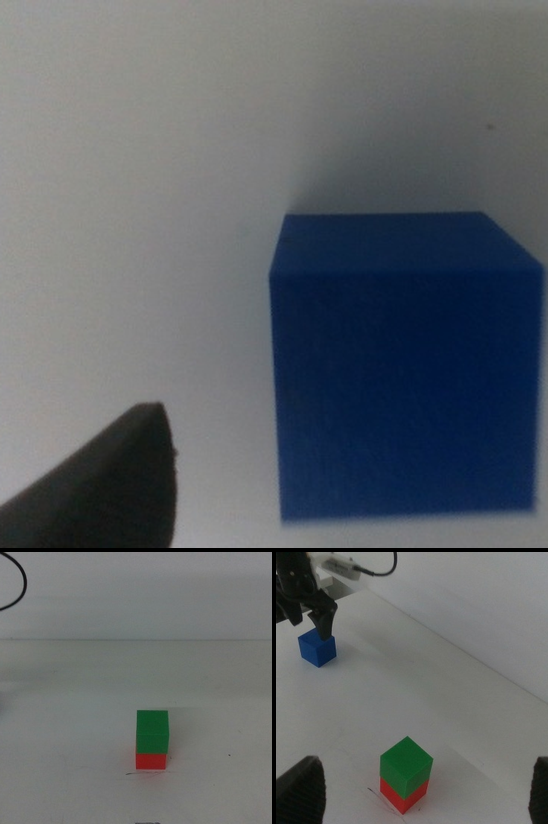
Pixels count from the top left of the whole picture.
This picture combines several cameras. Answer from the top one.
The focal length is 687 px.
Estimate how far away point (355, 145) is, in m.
0.158
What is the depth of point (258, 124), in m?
0.156
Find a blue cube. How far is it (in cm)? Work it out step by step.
Pixel: (404, 366)
Edges: (274, 369), (539, 365)
Size in pixels = √((539 - 274)² + (369 - 365)²) = 265 px
Physical size ≈ 4.5 cm
Depth = focal length · physical size / size in pixels = 687 · 4.5 / 265 = 11.7 cm
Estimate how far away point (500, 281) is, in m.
0.116
